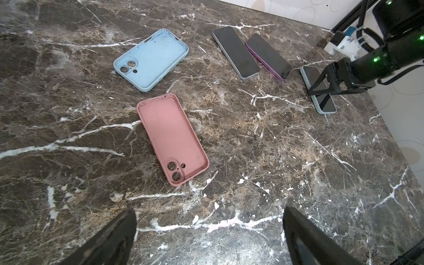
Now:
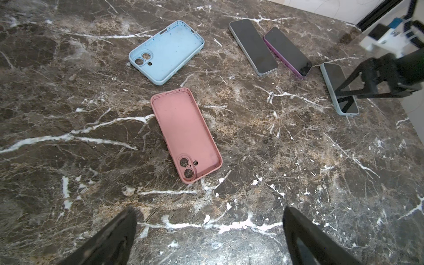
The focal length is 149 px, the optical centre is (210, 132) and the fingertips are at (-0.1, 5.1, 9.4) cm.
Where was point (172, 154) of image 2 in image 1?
[160, 158]
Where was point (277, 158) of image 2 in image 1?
[261, 157]
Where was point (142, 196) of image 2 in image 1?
[131, 201]
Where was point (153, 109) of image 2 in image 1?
[139, 115]
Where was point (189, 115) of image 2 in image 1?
[176, 120]
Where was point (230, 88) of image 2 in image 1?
[215, 92]
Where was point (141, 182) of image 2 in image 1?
[129, 187]
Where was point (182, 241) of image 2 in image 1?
[172, 242]
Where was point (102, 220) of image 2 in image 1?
[90, 227]
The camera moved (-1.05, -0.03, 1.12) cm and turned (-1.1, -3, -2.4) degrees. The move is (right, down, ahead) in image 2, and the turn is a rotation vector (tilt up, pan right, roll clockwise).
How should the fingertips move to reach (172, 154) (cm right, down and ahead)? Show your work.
In image 1: (160, 158)
Lens distortion: small
With the camera's turn undone = (160, 158) rotated by (1.1, 3, 2.4) degrees = (168, 153)
Parallax in x = 168 - 172 = -4 px, too small to triangulate
Depth ~ 23.7 cm
Right of the camera ~ -5.9 cm
Down from the camera ~ 3.2 cm
From the fingertips = (right, down, depth) - fingertips = (-5.9, 3.2, 23.7) - (-0.1, 5.1, 9.4) = (-5.8, -1.9, 14.3) cm
Would the fingertips close on that exact spot? no
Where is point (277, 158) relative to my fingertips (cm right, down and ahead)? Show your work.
In image 1: (261, 157)
Lens distortion: small
With the camera's turn undone = (261, 157) rotated by (1.1, 3, 2.4) degrees = (269, 157)
Parallax in x = 269 - 277 = -8 px, too small to triangulate
Depth ~ 29.1 cm
Right of the camera ~ 13.1 cm
Down from the camera ~ 4.7 cm
From the fingertips = (right, down, depth) - fingertips = (13.1, 4.7, 29.1) - (-0.1, 5.1, 9.4) = (13.2, -0.4, 19.7) cm
Would the fingertips close on that exact spot? no
